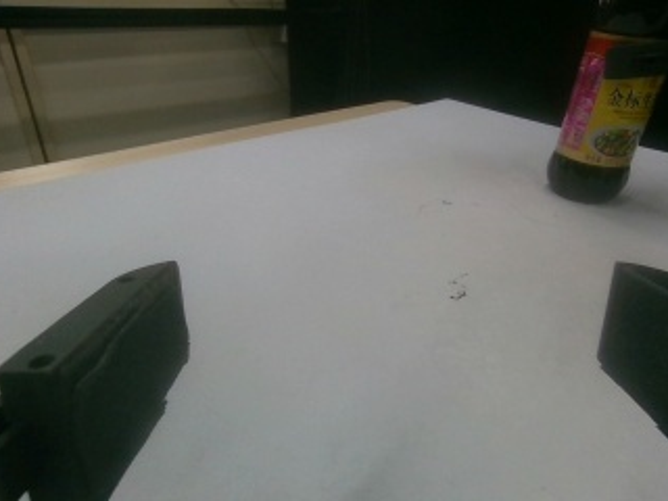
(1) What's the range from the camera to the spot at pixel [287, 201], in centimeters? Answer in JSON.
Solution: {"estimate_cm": 35.9}
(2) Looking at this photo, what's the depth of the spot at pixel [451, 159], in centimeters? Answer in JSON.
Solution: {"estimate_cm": 46.4}
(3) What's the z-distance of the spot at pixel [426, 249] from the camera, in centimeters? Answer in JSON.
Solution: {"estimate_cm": 30.6}
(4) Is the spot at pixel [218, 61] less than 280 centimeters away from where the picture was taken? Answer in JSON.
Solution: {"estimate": true}
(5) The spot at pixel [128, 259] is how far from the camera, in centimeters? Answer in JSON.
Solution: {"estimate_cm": 27.7}
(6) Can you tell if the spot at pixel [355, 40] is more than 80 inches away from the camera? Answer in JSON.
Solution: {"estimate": false}
